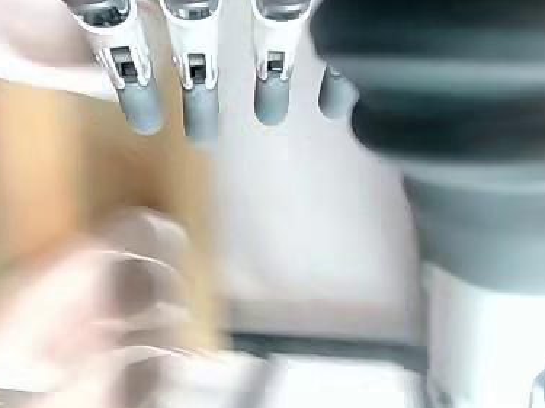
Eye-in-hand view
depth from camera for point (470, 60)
Around 4.9 cm

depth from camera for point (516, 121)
Around 5.1 cm

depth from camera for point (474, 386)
Around 10.9 cm

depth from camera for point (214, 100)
Around 15.1 cm

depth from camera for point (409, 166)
Around 6.2 cm

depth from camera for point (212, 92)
Around 14.6 cm

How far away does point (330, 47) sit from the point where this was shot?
Around 6.4 cm

